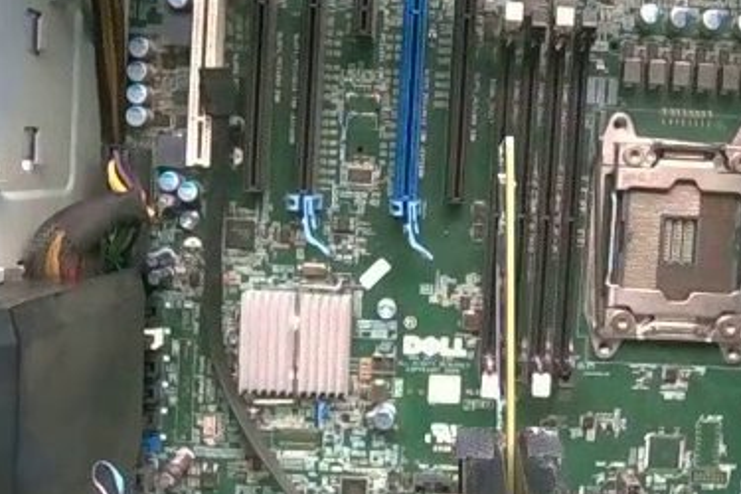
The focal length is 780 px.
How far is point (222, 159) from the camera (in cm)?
31.0
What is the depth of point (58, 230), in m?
0.25
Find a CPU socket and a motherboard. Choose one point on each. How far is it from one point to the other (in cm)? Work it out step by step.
CPU socket: at (674, 273), depth ~ 32.8 cm
Motherboard: at (344, 36), depth ~ 31.9 cm
Difference across the image ~ 16.9 cm
Depth difference = 32.8 - 31.9 = 0.9 cm
Total distance = sqrt(difference across the image**2 + depth difference**2) = sqrt(16.9**2 + 0.9**2) = 16.9 cm
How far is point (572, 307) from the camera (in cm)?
32.8
